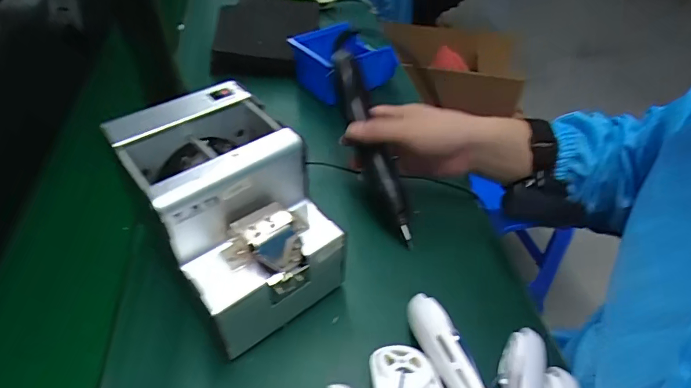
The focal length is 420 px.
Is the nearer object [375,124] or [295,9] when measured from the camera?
[375,124]

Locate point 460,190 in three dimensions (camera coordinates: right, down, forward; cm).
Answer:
(13.8, -0.5, 50.5)

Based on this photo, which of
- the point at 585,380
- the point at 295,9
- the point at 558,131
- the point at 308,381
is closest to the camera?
the point at 585,380

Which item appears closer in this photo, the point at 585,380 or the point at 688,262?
the point at 688,262

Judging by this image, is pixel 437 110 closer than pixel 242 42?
Yes

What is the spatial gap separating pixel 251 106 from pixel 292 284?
6.36 inches

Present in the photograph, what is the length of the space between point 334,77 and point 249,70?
0.250 metres

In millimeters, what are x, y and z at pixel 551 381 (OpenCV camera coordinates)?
(156, 143, 320)

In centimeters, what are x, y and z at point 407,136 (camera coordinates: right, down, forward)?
(6.1, -5.6, 41.4)

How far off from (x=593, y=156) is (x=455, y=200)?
16.2cm

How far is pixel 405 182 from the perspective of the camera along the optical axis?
0.505 meters

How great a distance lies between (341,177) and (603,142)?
0.269 metres

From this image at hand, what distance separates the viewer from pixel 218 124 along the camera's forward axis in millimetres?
385

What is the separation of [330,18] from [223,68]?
0.290 m

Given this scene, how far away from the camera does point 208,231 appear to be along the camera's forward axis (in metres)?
0.327

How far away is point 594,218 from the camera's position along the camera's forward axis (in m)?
0.403

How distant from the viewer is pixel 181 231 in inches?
12.24

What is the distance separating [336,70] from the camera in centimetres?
46.7

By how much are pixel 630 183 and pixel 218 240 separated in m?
0.364

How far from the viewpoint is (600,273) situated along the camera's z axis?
87.8cm

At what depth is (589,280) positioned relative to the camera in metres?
0.931

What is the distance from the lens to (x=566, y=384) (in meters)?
0.316

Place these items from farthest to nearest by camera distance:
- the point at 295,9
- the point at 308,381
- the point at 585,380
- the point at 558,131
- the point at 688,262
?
the point at 295,9
the point at 558,131
the point at 308,381
the point at 585,380
the point at 688,262
